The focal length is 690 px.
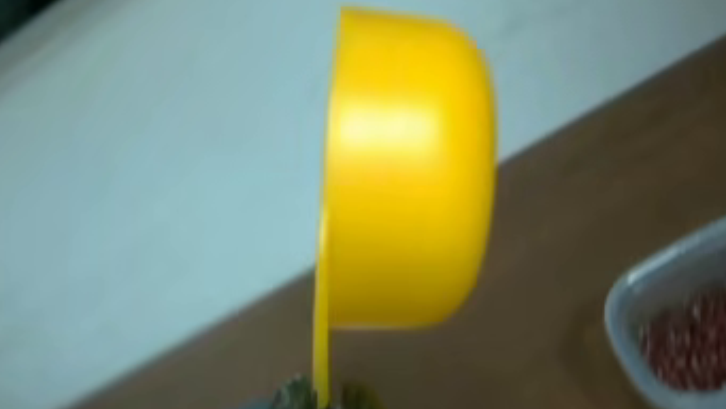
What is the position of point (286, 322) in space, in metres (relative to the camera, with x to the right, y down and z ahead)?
(-0.086, 0.130, 0.772)

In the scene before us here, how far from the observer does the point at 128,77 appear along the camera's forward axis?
2.176 ft

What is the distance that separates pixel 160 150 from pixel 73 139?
8.8 cm

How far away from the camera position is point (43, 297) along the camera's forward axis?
0.797 metres

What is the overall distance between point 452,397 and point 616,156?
283 mm

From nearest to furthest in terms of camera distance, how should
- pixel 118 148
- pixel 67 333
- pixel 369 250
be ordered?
pixel 369 250 < pixel 118 148 < pixel 67 333

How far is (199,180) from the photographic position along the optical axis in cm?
73.7

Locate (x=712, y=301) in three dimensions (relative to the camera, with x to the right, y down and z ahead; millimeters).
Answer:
(230, 63, 470)

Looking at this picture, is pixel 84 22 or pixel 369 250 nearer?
pixel 369 250

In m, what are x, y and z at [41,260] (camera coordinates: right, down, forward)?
(-0.363, 0.063, 0.769)

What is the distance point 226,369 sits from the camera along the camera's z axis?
77.0 centimetres

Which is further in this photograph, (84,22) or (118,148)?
(118,148)

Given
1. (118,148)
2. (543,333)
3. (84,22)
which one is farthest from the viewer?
(118,148)

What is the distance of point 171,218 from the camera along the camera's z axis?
76.0 centimetres

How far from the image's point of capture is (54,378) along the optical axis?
86.9 centimetres

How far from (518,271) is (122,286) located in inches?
17.82

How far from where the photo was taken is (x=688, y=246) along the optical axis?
47.1cm

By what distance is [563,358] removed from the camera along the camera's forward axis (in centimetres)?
55.4

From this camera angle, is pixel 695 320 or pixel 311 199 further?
pixel 311 199

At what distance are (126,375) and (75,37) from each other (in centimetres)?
44.2

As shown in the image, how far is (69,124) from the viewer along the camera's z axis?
683 millimetres

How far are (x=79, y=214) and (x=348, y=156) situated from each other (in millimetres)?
707

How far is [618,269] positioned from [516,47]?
0.247 meters
